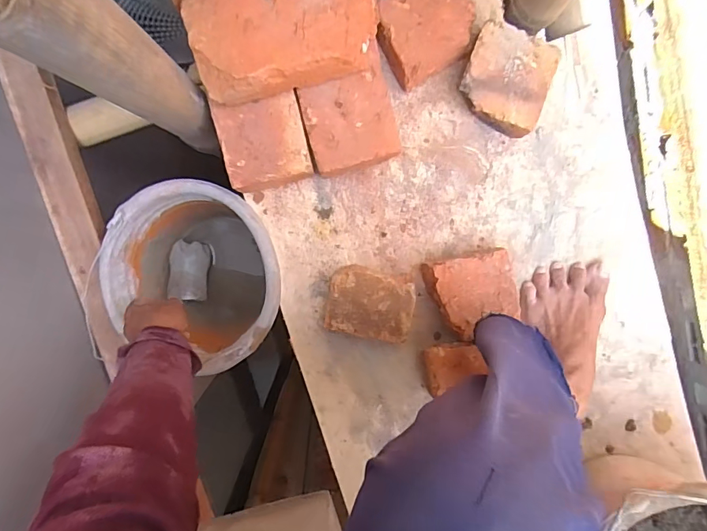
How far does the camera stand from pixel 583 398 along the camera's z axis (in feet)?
1.614

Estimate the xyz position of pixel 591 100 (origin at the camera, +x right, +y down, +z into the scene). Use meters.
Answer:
(0.285, -0.196, 0.551)

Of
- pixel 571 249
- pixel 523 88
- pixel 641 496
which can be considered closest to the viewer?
pixel 641 496

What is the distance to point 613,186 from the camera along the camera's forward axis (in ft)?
1.819

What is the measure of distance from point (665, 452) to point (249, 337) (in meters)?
0.565

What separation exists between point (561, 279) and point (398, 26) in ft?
1.153

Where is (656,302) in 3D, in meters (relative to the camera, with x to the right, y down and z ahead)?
(0.379, 0.047, 0.563)

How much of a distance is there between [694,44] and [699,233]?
298 millimetres

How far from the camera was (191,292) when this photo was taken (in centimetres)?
66.5

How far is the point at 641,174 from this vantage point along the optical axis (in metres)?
0.893

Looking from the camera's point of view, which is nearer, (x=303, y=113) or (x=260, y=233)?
(x=303, y=113)

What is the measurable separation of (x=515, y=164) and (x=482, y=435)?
44.5cm

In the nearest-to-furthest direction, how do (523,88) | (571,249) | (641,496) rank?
(641,496), (523,88), (571,249)

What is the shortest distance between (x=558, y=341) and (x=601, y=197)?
0.608ft

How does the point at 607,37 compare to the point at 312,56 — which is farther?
the point at 607,37

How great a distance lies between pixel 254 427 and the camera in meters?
1.698

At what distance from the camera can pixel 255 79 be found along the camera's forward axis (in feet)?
1.516

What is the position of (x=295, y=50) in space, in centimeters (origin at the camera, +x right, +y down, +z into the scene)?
(-5.8, -21.3, 45.7)

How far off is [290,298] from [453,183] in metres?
0.250

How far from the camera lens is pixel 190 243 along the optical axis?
679mm

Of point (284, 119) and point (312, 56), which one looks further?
point (284, 119)

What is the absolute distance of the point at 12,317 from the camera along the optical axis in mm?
475

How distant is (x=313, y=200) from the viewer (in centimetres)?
56.5
